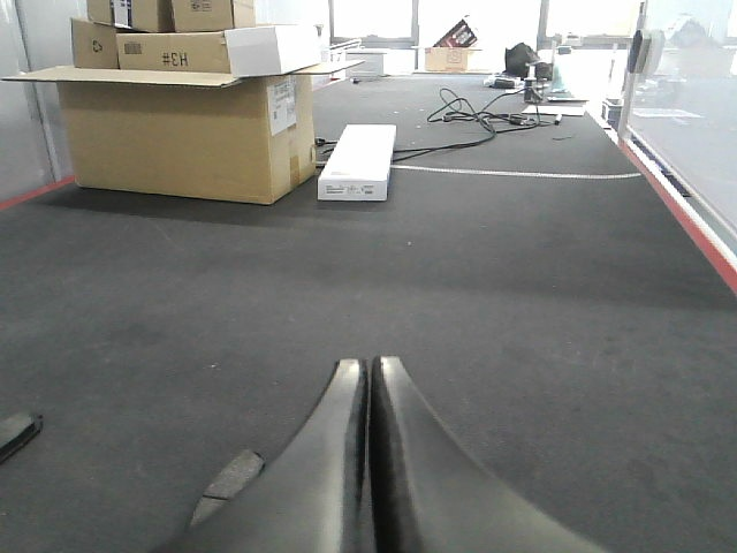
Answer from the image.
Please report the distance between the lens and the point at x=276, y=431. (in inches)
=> approximately 20.6 inches
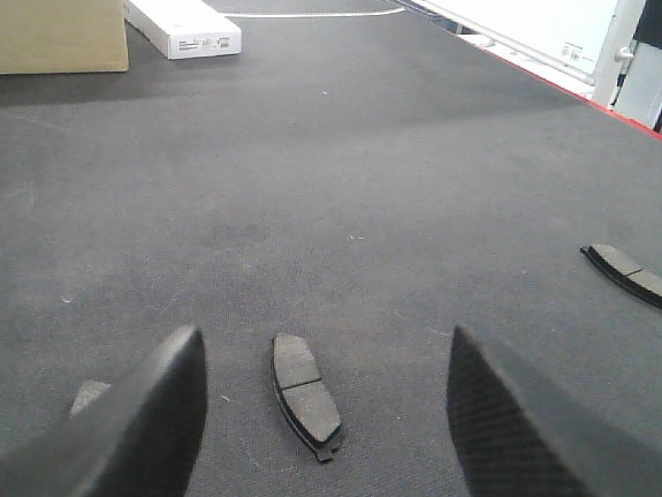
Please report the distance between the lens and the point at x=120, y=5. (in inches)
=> approximately 33.9 inches
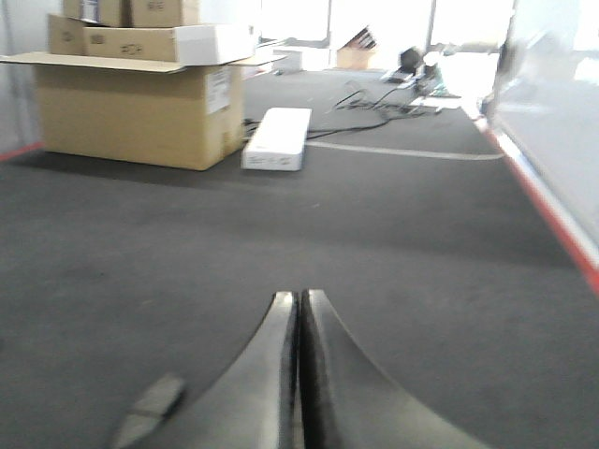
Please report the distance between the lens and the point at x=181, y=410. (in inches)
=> approximately 17.7 inches
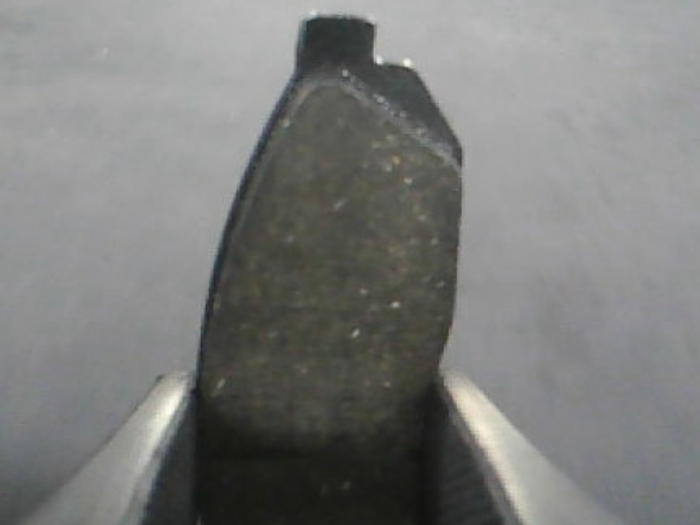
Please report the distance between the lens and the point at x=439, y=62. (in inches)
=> approximately 30.0 inches
